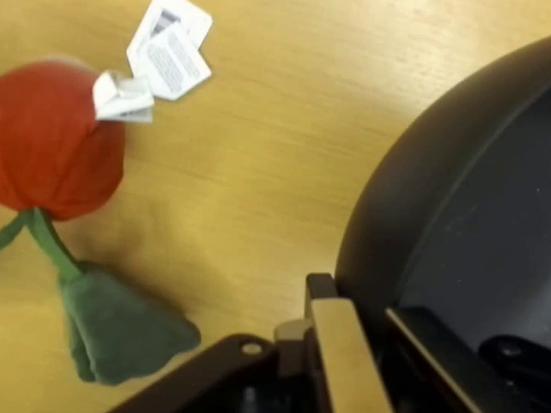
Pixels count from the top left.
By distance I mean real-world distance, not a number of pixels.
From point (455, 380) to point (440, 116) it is 69 millimetres.
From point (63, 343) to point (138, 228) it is 85 millimetres.
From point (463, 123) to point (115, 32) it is 223 millimetres.
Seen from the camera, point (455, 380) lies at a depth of 102 millimetres.
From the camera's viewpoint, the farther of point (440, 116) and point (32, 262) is point (32, 262).
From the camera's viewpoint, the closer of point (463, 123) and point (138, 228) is point (463, 123).
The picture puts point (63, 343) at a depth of 324 millimetres.
